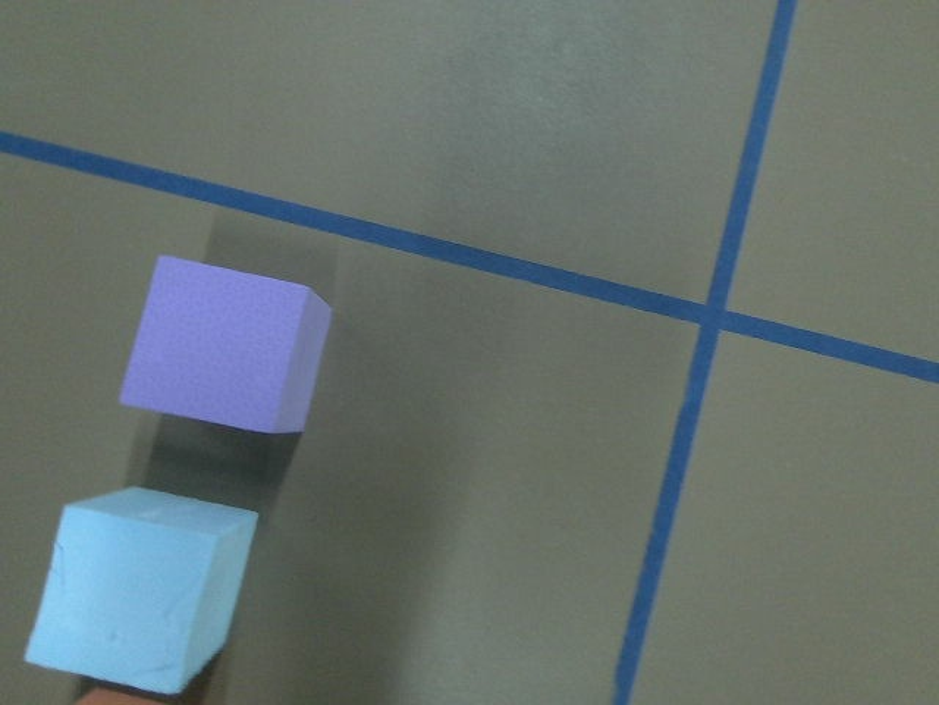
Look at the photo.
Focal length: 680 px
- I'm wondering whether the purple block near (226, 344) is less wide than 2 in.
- no
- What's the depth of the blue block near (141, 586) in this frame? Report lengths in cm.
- That's 26 cm.
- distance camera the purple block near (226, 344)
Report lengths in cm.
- It's 27 cm away.
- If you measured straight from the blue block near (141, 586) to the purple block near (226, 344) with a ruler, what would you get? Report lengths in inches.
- I get 4 in.
